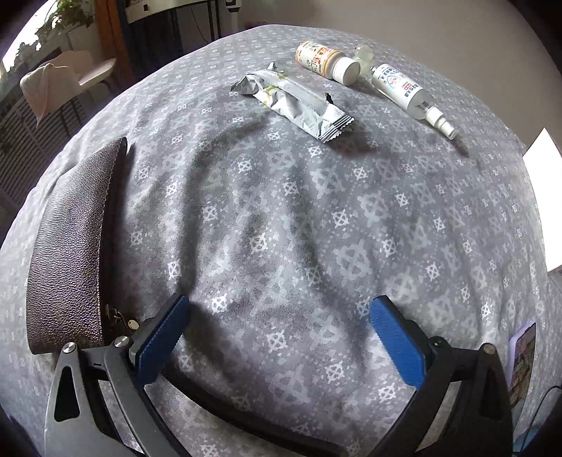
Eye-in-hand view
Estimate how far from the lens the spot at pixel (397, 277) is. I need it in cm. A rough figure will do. 11 cm
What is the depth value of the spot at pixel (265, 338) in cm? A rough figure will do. 10 cm
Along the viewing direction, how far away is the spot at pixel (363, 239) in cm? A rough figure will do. 12 cm
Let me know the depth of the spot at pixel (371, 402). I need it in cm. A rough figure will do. 8 cm
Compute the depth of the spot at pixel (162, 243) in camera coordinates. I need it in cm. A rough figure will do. 12 cm
